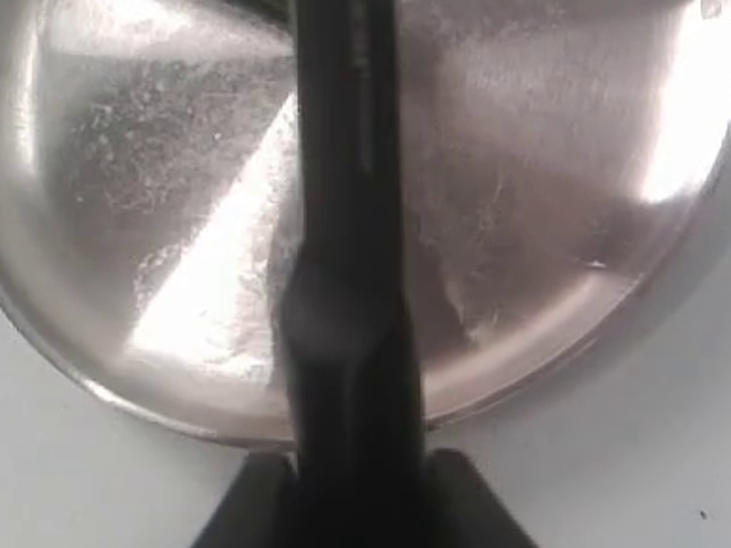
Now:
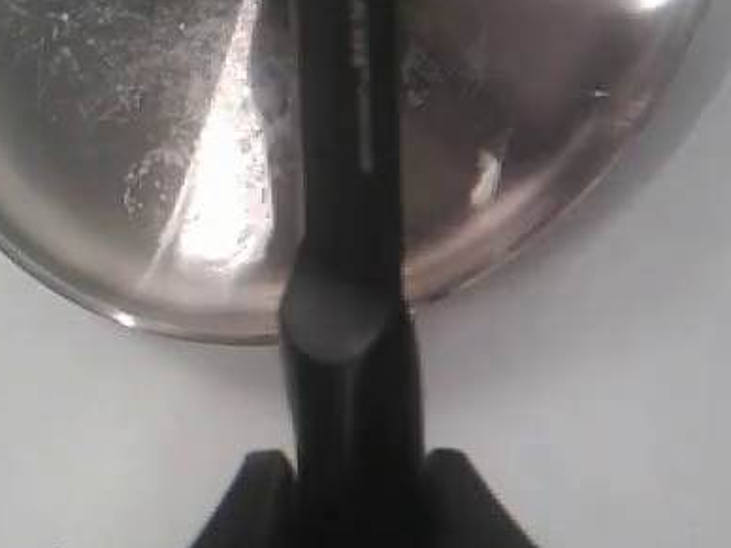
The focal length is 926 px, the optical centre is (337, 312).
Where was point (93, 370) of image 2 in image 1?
[73, 446]
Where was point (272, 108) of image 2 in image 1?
[289, 225]
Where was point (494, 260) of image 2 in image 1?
[481, 401]
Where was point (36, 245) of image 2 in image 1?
[41, 317]
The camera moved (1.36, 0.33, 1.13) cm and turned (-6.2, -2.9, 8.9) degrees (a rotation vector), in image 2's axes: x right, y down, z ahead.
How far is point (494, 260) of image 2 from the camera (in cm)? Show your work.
Same point in image 1: (481, 401)
Lens distortion: small
Corrected for the turn = (481, 401) rotated by (6.2, 2.9, -8.9) degrees = (533, 274)
Parallax in x = 533 - 494 = 39 px
Pixels from centre = 533 - 337 = 196 px
Depth = (focal length * move right - pixels from centre * move ahead) / parallax = (926 * 1.36 - 196 * 1.13) / 39 = (1259.36 - 221.48) / 39 = 1037.88 / 39 = 26.6 cm
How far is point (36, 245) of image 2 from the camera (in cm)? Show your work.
Same point in image 1: (41, 317)
Lens distortion: small
Corrected for the turn = (41, 317) rotated by (6.2, 2.9, -8.9) degrees = (88, 259)
Parallax in x = 88 - 36 = 52 px
Pixels from centre = 88 - 337 = -249 px
Depth = (focal length * move right - pixels from centre * move ahead) / parallax = (926 * 1.36 - (-249) * 1.13) / 52 = (1259.36 - (-281.37)) / 52 = 1540.73 / 52 = 29.6 cm
